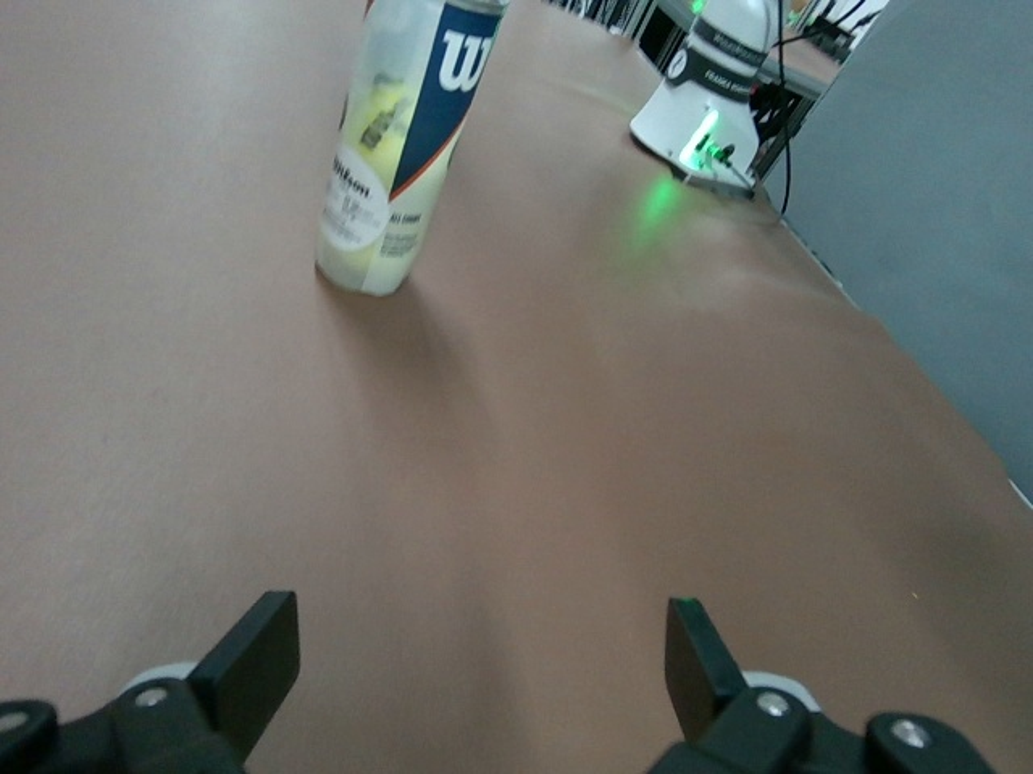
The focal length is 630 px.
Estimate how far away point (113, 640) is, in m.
0.253
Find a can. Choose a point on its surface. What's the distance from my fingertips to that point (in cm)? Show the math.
Where the fingertips would meet: pixel (482, 630), depth ≈ 16.4 cm
Can: pixel (396, 145), depth ≈ 37.8 cm
Ahead = object depth - fingertip depth = 37.8 - 16.4 = 21.4 cm
Right of the fingertips ≈ -6.6 cm
Down from the fingertips ≈ -21.3 cm
Total distance = √(ahead² + right² + down²) = √(21.4² + (-6.6)² + (-21.3)²) = 30.9 cm
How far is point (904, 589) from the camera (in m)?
0.470
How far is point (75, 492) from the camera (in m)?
0.286
